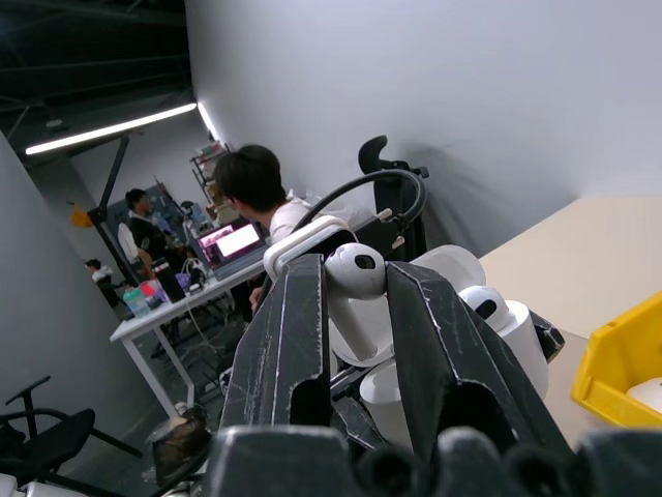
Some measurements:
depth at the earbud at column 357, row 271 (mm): 102
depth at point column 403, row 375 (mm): 83
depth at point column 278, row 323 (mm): 67
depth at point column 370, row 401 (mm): 137
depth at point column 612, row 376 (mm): 318
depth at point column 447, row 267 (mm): 154
